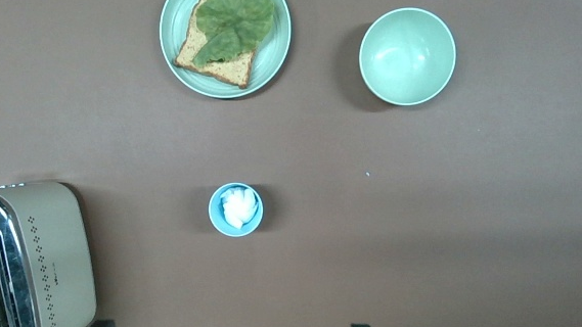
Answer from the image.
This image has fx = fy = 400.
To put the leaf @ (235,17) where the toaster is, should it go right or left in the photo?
Left.
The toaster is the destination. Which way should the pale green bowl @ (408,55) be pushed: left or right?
Left.
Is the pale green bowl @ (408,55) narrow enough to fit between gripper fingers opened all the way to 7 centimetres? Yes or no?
No.
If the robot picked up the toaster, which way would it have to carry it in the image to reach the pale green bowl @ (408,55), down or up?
Up.
